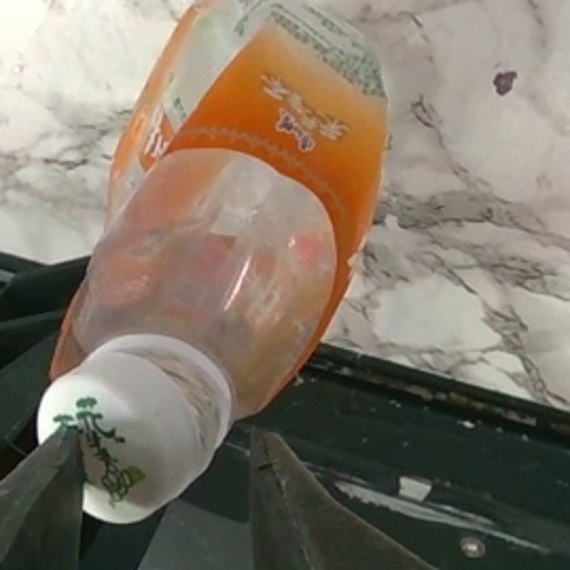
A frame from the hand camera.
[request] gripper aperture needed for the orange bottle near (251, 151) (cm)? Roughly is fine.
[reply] 6 cm
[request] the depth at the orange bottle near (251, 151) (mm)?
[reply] 179 mm
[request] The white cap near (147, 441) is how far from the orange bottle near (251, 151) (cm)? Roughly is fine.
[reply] 7 cm
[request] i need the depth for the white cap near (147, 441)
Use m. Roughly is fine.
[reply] 0.14 m
